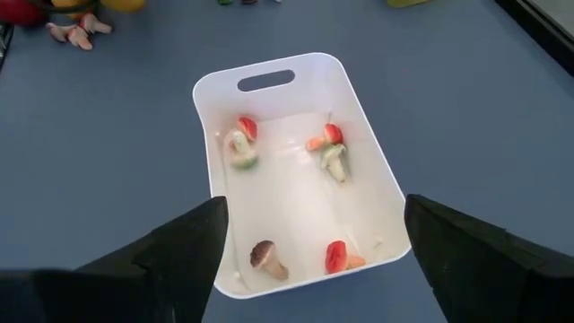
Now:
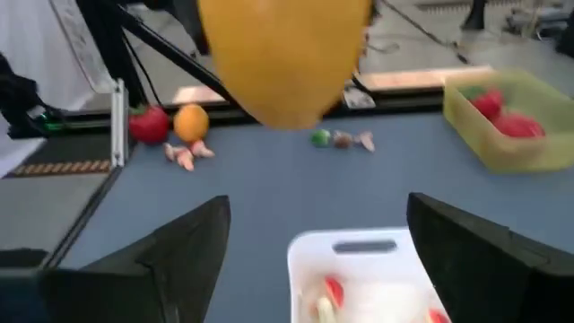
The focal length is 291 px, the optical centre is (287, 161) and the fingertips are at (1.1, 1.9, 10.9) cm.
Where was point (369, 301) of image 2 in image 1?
[280, 133]
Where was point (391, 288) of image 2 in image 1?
[298, 117]
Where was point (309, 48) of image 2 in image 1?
out of view
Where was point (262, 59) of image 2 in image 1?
out of view
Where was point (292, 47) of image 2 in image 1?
out of view
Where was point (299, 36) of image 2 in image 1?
out of view
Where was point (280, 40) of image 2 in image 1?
out of view
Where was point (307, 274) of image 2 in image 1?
[220, 117]
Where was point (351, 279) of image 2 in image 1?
[262, 116]
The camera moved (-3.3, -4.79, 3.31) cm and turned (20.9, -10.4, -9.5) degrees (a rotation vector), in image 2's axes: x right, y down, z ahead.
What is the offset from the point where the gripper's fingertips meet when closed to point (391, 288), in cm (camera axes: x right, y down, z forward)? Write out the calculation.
In image 1: (298, 117)
Lens distortion: small
Corrected for the turn = (298, 117) rotated by (-20.9, 10.4, 9.5) degrees = (351, 232)
Shift in y = 232 - 288 = -56 px
Pixels from centre = 232 - 161 = 71 px
Depth = (focal length × move down - pixels from centre × move ahead) / shift = (291 × (-4.79) - 71 × 3.31) / (-56) = (-1393.89 - 235.01) / (-56) = -1628.9 / (-56) = 29.1 cm
Right of the camera = (x - centre x) × depth / focal length = (391 - 287) × 29.1 / 291 = 10.4 cm
Down from the camera = (y - centre y) × depth / focal length = (288 - 161) × 29.1 / 291 = 12.7 cm
From the fingertips = (right, down, depth) - fingertips = (10.4, 12.7, 29.1) - (1.1, 1.9, 10.9) = (9.3, 10.8, 18.2) cm
If I closed now, would that point be between the fingertips? no
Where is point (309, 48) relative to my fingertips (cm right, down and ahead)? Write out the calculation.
In image 1: out of view, so can't triangulate
Depth ≈ 10.4 cm
Right of the camera = (x - centre x) × depth / focal length = (309 - 287) × 10.4 / 291 = 0.8 cm
Down from the camera = (y - centre y) × depth / focal length = (48 - 161) × 10.4 / 291 = -4.0 cm
From the fingertips = (right, down, depth) - fingertips = (0.8, -4.0, 10.4) - (1.1, 1.9, 10.9) = (-0.3, -5.9, -0.5) cm
If I closed now, would that point be between the fingertips? no
